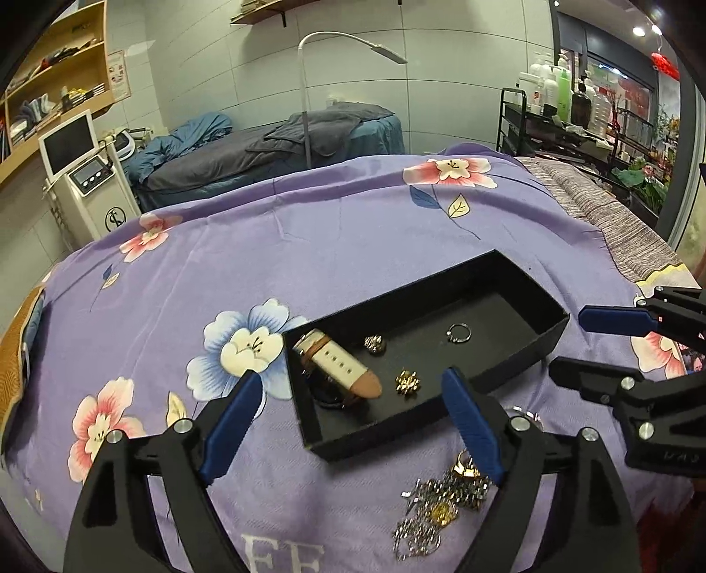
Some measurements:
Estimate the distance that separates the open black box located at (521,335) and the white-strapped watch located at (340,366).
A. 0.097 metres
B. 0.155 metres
B. 0.155 metres
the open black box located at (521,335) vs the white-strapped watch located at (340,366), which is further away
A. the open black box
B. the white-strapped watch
A. the open black box
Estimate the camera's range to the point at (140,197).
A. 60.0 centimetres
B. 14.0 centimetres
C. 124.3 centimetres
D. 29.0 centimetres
C. 124.3 centimetres
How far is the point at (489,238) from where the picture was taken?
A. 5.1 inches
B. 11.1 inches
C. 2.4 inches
B. 11.1 inches
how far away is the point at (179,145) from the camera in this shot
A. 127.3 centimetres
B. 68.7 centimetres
A. 127.3 centimetres
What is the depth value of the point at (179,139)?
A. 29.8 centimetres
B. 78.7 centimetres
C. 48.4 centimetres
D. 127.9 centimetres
D. 127.9 centimetres
